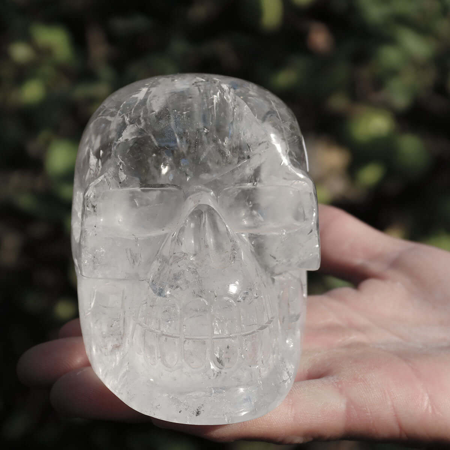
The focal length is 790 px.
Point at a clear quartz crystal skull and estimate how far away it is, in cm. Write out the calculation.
Pixel: (193, 247)
Opposite edges: (188, 74), (198, 422)
Span in the image = sqrt((198 - 188)^2 + (422 - 74)^2) = 348 px
Physical span: about 10.5 cm
Depth = focal length * physical span / span in the image = 790 * 10.5 / 348 = 23.8 cm
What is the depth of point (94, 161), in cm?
24.6
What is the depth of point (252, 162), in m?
0.242
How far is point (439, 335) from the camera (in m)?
0.278
